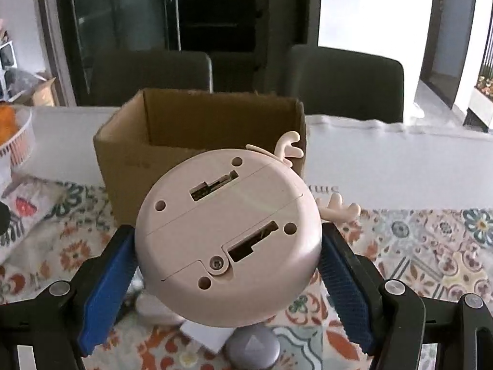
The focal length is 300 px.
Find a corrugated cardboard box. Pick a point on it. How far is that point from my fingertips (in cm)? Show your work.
Where the fingertips would meet: at (228, 232), depth ≈ 12.9 cm
Corrugated cardboard box: at (161, 129), depth ≈ 45.2 cm
Ahead = object depth - fingertip depth = 45.2 - 12.9 = 32.3 cm
Right of the fingertips ≈ -10.1 cm
Down from the fingertips ≈ -7.0 cm
Straight-line distance = √(ahead² + right² + down²) = √(32.3² + (-10.1)² + (-7.0)²) = 34.6 cm
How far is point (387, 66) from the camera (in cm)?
74.9
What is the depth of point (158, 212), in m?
0.10
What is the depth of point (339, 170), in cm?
50.5
